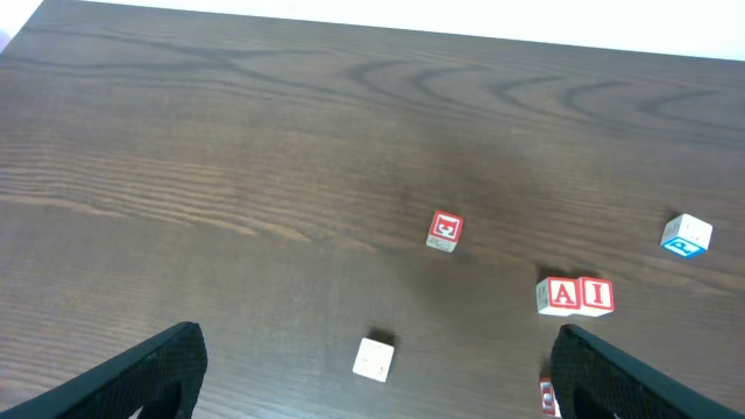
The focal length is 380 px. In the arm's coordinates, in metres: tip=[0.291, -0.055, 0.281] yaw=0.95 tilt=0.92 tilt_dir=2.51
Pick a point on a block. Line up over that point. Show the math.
Block: at (687, 236)
Where the gripper would land: (368, 383)
Offset right in the picture ~ 0.326 m
Offset up in the picture ~ 0.139 m
Picture right, in the arm's axes = (cos(yaw), sin(yaw)) = (cos(0.95), sin(0.95)) = (0.582, 0.813)
Picture up, in the arm's axes = (-sin(yaw), cos(yaw)) = (-0.813, 0.582)
Move = offset right * picture right + offset up * picture up = 0.326 * (0.582, 0.813) + 0.139 * (-0.813, 0.582) = (0.077, 0.346) m
New position = tip + move = (0.291, -0.055) + (0.077, 0.346) = (0.368, 0.291) m
Length of the move = sqrt(0.077**2 + 0.346**2) = 0.354 m
Lined up already (within 0.02 m)? 0.354 >= 0.02, so no
